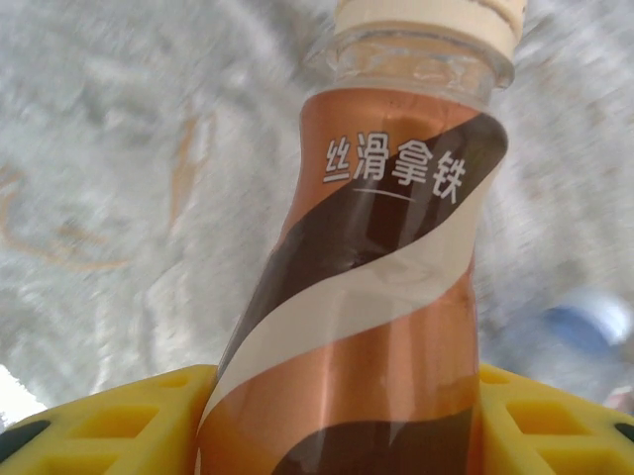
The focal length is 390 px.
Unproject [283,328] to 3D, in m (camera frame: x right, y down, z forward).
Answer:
(-0.006, 0.015, 0.065)

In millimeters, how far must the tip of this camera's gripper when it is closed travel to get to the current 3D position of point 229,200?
105

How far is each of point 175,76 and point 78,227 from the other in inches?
2.97

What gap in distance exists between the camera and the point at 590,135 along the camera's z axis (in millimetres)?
242

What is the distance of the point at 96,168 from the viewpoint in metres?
0.158

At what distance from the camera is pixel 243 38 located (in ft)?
0.582

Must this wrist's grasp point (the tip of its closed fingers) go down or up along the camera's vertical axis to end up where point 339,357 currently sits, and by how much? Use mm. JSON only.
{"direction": "up", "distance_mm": 16}

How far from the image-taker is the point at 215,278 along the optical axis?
0.171m

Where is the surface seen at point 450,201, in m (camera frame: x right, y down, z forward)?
(0.022, -0.006, 0.067)

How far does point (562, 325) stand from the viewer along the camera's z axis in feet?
0.624

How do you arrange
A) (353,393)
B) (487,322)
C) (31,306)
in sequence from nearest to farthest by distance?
(353,393) < (31,306) < (487,322)

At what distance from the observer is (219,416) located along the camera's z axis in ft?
0.214

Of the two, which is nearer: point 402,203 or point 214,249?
point 402,203

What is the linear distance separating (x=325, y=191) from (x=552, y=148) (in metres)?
0.219

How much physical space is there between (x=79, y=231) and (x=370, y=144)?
0.455 ft

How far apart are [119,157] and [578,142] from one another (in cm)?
25.7

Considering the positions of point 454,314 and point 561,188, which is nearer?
point 454,314

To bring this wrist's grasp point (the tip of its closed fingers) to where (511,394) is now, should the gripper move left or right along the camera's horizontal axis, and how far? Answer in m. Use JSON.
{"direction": "right", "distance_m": 0.034}

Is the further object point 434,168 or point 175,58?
point 175,58

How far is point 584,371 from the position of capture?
173mm

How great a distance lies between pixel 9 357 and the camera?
0.147 meters

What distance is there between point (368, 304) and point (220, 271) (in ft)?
0.398

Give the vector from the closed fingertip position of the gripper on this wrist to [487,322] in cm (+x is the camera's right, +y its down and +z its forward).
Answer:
(9.1, 1.2, 12.2)

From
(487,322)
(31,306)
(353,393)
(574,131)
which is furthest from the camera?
(574,131)

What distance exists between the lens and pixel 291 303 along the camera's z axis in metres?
0.066

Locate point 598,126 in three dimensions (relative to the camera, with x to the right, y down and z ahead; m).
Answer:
(0.176, -0.071, 0.245)

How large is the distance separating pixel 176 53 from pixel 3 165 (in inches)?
3.22
